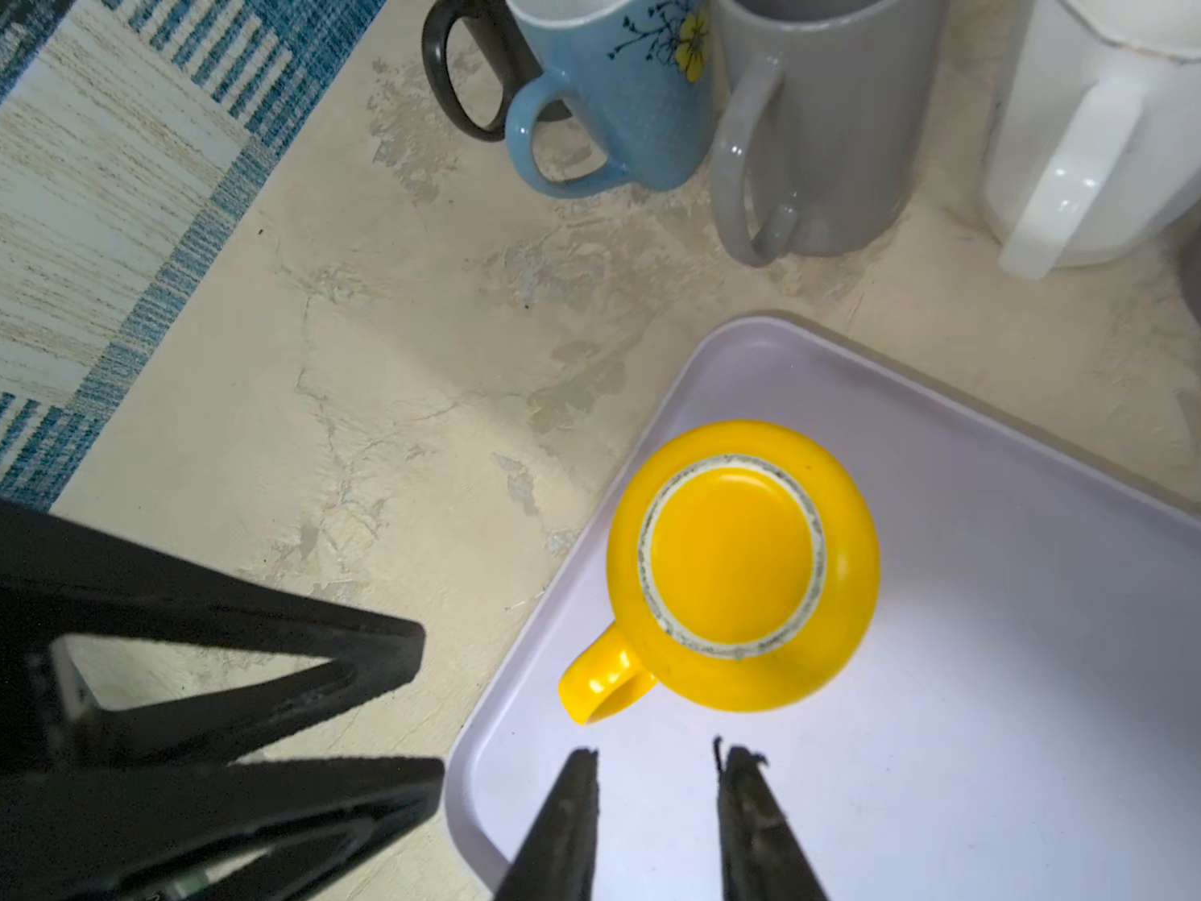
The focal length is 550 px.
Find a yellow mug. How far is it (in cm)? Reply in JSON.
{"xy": [740, 535], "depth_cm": 14.9}
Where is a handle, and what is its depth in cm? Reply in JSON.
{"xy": [1105, 118], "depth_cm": 14.4}
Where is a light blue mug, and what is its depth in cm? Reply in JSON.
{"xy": [622, 55], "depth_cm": 21.5}
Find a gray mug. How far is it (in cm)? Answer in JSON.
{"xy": [831, 65], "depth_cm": 17.1}
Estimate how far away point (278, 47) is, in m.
0.432
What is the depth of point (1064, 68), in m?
0.154
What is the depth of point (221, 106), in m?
0.421
